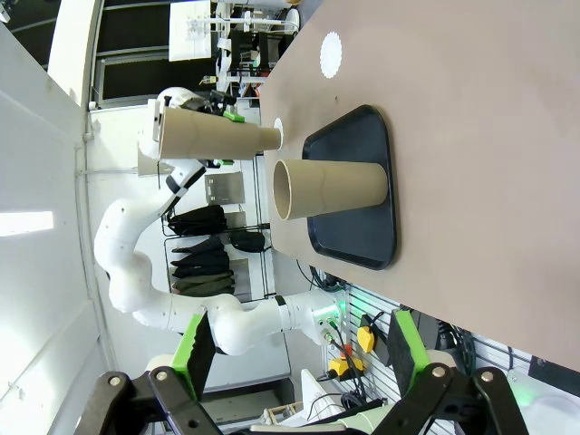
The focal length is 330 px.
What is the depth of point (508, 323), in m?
0.285
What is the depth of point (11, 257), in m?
1.794
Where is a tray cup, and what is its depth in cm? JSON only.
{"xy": [331, 188], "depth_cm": 44.2}
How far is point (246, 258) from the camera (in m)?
4.309
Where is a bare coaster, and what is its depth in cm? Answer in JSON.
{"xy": [332, 54], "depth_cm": 59.2}
